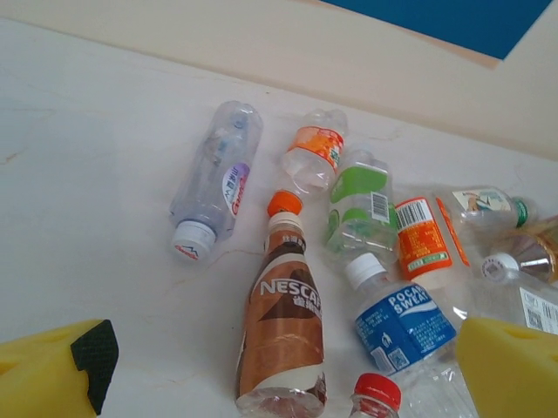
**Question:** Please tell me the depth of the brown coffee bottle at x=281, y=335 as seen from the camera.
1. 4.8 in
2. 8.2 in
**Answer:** 2

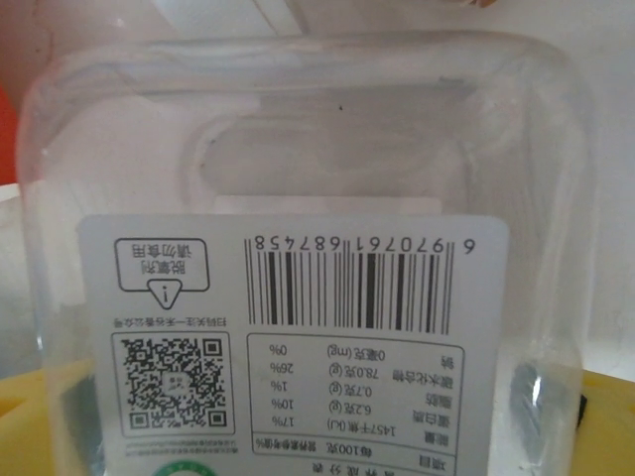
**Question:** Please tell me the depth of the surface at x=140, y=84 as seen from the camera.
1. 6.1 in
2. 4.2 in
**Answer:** 2

